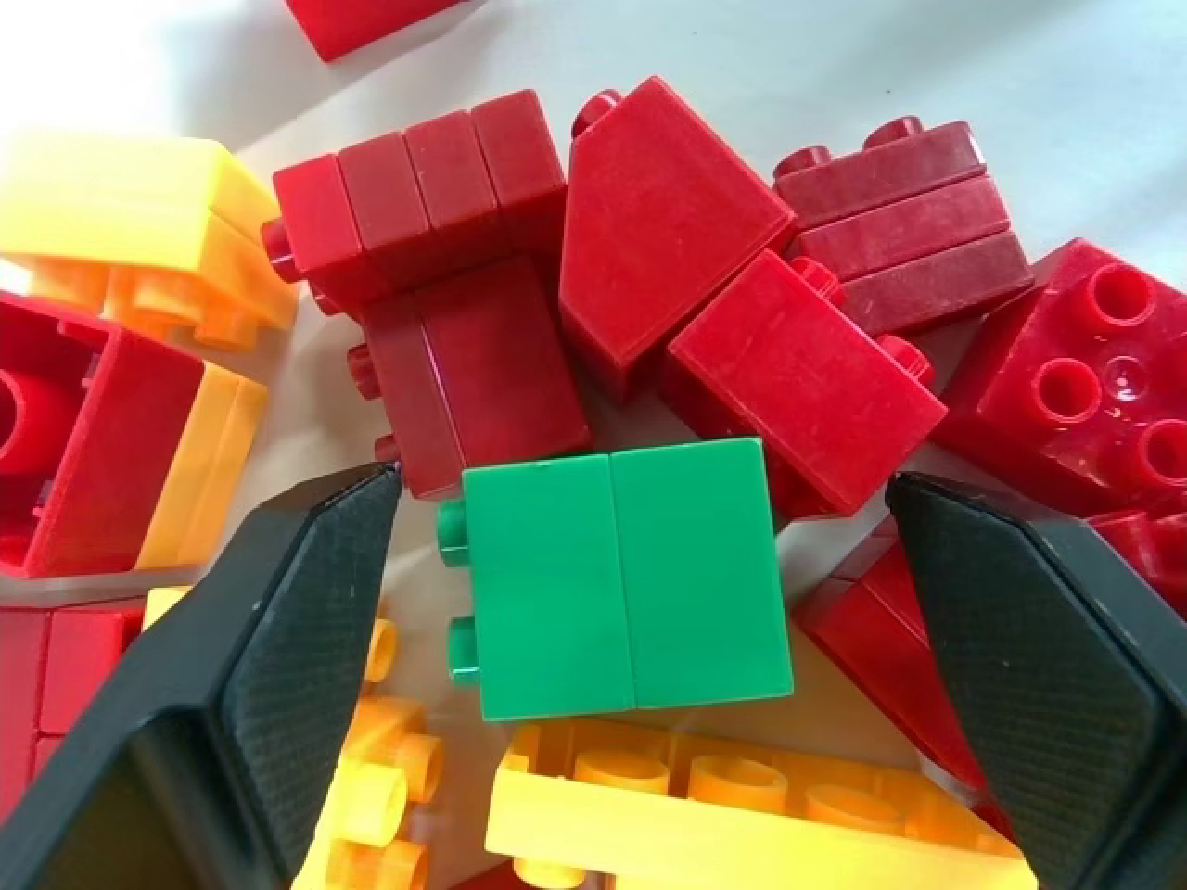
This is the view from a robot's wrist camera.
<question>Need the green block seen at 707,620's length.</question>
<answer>It's about 0.030 m long.</answer>
